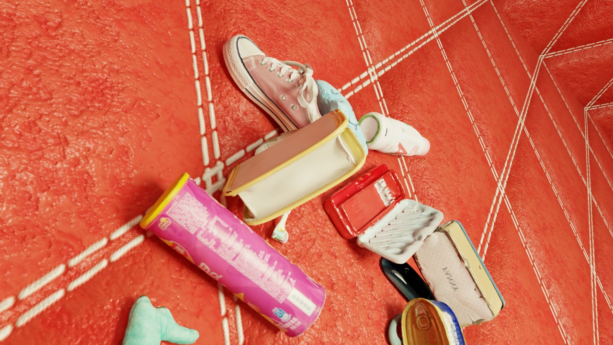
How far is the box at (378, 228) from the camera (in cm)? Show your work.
Edge pixels: (339, 188), (414, 253)
Physical span ≈ 16.2 cm
Apparent span = √((414 − 339)² + (253 − 188)²) = 99 px
Focal length ≈ 440 px
Depth = focal length × physical span ÷ apparent span = 440 × 16.2 ÷ 99 = 72.0 cm
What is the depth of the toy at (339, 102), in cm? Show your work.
Edge pixels: (316, 80), (367, 154)
Physical span ≈ 15.1 cm
Apparent span = √((367 − 316)² + (154 − 80)²) = 90 px
Depth = focal length × physical span ÷ apparent span = 440 × 15.1 ÷ 90 = 73.8 cm
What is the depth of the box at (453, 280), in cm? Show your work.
Edge pixels: (438, 227), (491, 320)
Physical span ≈ 18.3 cm
Apparent span = √((491 − 438)² + (320 − 227)²) = 107 px
Depth = focal length × physical span ÷ apparent span = 440 × 18.3 ÷ 107 = 75.3 cm
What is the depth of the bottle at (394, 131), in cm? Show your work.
Edge pixels: (360, 127), (429, 144)
Physical span ≈ 14.0 cm
Apparent span = √((429 − 360)² + (144 − 127)²) = 71 px
Depth = focal length × physical span ÷ apparent span = 440 × 14.0 ÷ 71 = 86.8 cm
